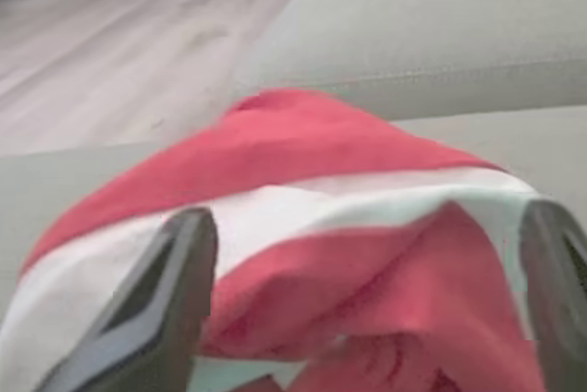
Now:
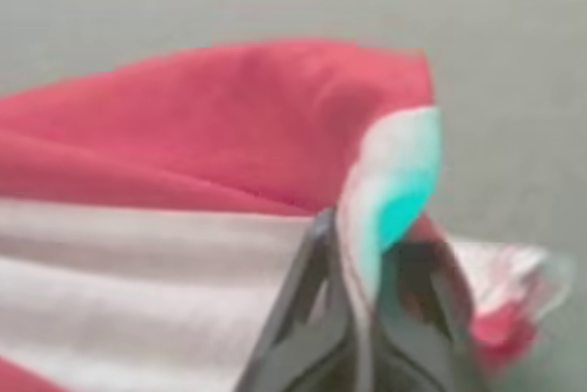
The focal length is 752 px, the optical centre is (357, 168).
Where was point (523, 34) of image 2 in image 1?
[569, 133]
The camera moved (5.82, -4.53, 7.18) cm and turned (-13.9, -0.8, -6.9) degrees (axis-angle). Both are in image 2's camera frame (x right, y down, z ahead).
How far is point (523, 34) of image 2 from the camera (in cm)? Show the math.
In image 1: (569, 133)
Lens distortion: small
With the camera's turn undone = (569, 133) rotated by (13.9, 0.8, 6.9) degrees = (603, -28)
Disparity in x = 603 − 523 = 80 px
Pixels from centre = 603 − 357 = 246 px
Depth = (focal length × move right − pixels from centre × move ahead) / disparity = (752 × 5.82 − 246 × 7.18) / 80 = (4376.64 − 1766.28) / 80 = 2610.36 / 80 = 32.6 cm
